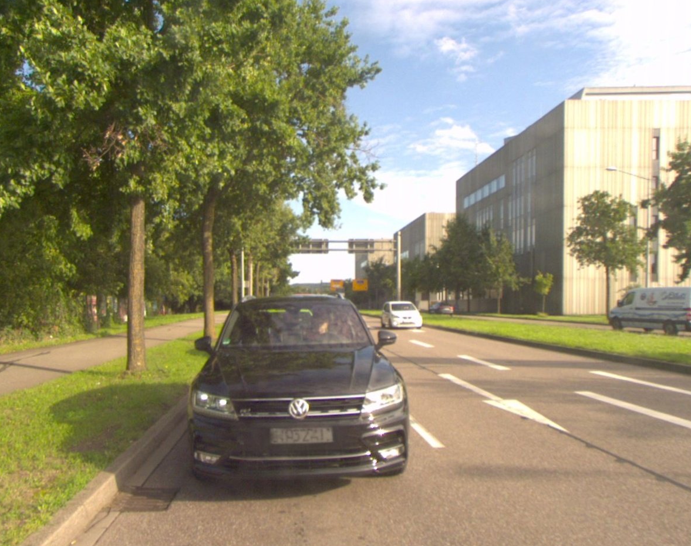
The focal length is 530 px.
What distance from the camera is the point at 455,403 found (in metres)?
8.64

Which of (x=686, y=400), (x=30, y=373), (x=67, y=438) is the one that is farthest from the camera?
(x=30, y=373)

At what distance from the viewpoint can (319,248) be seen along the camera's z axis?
45557 millimetres

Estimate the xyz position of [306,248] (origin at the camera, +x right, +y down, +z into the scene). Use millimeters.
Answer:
(-3635, -1990, 45341)

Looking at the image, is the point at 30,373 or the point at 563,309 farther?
the point at 563,309

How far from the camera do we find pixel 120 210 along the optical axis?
37.7 feet

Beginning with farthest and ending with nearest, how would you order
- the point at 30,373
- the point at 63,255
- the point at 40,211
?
1. the point at 63,255
2. the point at 40,211
3. the point at 30,373

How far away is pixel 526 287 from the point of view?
2809 inches

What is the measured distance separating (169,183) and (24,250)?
8361mm

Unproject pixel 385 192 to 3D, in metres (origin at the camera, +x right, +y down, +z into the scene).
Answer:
(1.10, -2.51, 17.44)

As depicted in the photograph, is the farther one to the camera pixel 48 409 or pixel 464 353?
pixel 464 353

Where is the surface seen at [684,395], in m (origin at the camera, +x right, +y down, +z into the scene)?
(5.33, 2.01, 9.17)

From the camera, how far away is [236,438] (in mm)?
3708

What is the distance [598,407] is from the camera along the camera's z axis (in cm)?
827

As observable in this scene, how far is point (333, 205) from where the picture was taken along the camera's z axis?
17.9m

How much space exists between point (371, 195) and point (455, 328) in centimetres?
1058

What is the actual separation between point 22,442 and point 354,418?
432 centimetres

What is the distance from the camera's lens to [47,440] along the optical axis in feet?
19.0

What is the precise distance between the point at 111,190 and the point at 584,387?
1035 centimetres

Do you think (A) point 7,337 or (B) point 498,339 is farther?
(B) point 498,339

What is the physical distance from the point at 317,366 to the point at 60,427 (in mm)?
3881

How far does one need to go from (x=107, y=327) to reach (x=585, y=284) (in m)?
52.1

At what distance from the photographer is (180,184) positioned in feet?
32.9
